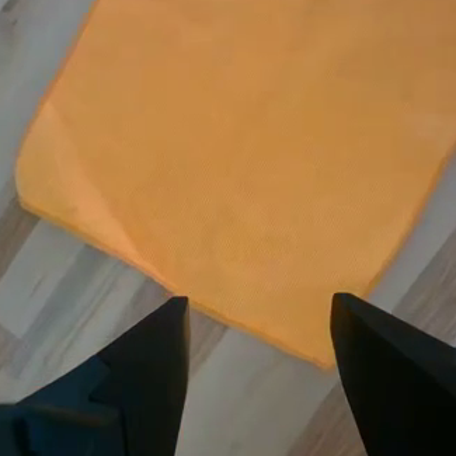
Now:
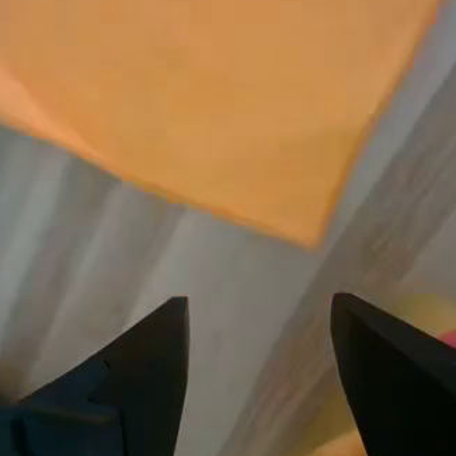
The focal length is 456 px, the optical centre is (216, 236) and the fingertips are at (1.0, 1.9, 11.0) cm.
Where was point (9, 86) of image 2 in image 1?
[108, 223]
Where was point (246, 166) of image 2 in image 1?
[279, 300]
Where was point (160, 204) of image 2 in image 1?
[206, 323]
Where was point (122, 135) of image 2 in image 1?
[186, 268]
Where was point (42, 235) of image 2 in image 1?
[106, 339]
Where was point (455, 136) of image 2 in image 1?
[439, 302]
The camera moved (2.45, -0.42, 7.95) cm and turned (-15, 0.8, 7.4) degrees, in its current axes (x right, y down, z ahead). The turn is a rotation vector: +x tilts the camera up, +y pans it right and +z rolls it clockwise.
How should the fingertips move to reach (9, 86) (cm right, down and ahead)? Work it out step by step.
Match in image 1: (108, 223)
Lens distortion: small
With the camera's turn undone = (108, 223) rotated by (15, -0.8, -7.4) degrees = (88, 115)
Parallax in x = 88 − 9 = 79 px
Pixels from centre = 88 − 216 = -128 px
Depth = (focal length × move right − pixels from centre × move ahead) ÷ parallax = (456 × 2.45 − (-128) × 7.95) ÷ 79 = (1117.2 − (-1017.6)) ÷ 79 = 2134.8 ÷ 79 = 27.0 cm
Right of the camera = (x − centre x) × depth ÷ focal length = (9 − 216) × 27.0 ÷ 456 = -12.3 cm
Down from the camera = (y − centre y) × depth ÷ focal length = (86 − 236) × 27.0 ÷ 456 = -8.9 cm
Offset = (right, down, depth) − fingertips = (-12.3, -8.9, 27.0) − (1.0, 1.9, 11.0) = (-13.3, -10.8, 16.0) cm
Between the fingers? no
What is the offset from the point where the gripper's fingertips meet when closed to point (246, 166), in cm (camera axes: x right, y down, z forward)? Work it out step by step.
Match in image 1: (279, 300)
Lens distortion: small
With the camera's turn undone = (279, 300) rotated by (15, -0.8, -7.4) degrees = (272, 172)
Parallax in x = 272 − 246 = 26 px
Pixels from centre = 272 − 216 = 56 px
Depth = (focal length × move right − pixels from centre × move ahead) ÷ parallax = (456 × 2.45 − 56 × 7.95) ÷ 26 = (1117.2 − 445.2) ÷ 26 = 672 ÷ 26 = 25.8 cm
Right of the camera = (x − centre x) × depth ÷ focal length = (246 − 216) × 25.8 ÷ 456 = 1.7 cm
Down from the camera = (y − centre y) × depth ÷ focal length = (166 − 236) × 25.8 ÷ 456 = -4.0 cm
Offset = (right, down, depth) − fingertips = (1.7, -4.0, 25.8) − (1.0, 1.9, 11.0) = (0.7, -5.9, 14.8) cm
Between the fingers? no
